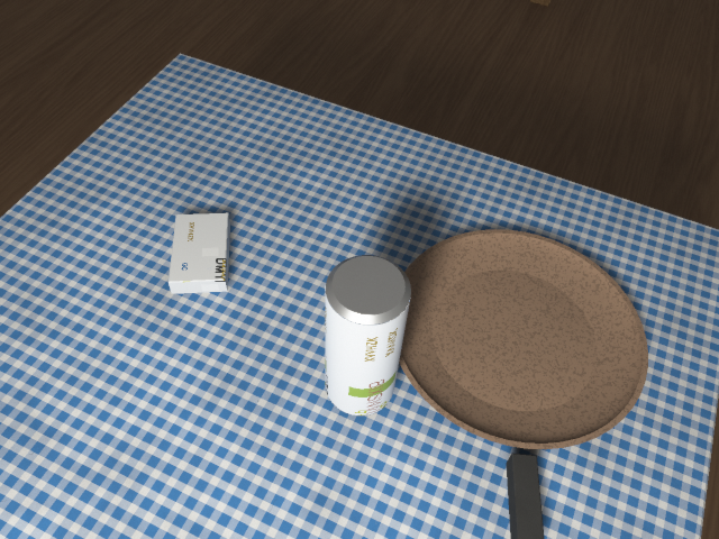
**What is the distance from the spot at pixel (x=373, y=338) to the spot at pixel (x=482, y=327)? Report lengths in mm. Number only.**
170

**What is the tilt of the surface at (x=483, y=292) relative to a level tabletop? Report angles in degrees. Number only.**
0

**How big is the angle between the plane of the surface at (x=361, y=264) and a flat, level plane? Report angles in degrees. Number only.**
0

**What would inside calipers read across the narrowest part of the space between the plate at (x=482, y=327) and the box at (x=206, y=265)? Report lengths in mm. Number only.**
139

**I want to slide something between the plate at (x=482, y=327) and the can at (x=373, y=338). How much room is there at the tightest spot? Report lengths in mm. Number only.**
6

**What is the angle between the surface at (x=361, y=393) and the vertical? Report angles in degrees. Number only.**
0

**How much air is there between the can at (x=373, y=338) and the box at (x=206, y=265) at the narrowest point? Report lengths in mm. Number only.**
116

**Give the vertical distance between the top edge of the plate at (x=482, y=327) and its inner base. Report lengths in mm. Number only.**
14

